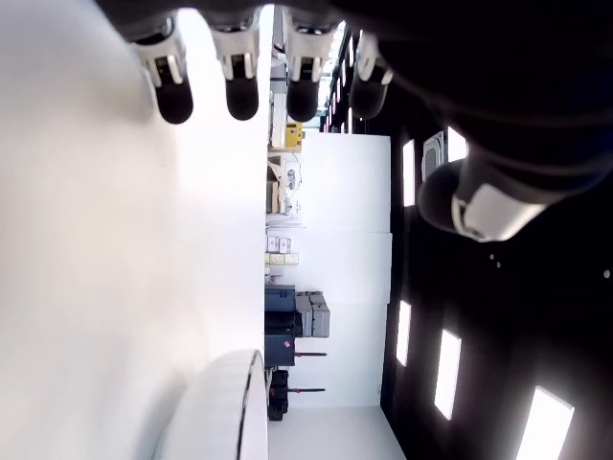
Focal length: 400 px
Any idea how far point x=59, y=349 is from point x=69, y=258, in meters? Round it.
0.02 m
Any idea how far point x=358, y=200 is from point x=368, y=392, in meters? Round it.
1.94 m
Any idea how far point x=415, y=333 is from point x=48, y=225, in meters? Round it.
3.58 m
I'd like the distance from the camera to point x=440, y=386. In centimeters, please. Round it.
282 cm
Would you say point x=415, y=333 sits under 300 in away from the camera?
yes
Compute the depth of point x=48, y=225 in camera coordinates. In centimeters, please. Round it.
6 cm
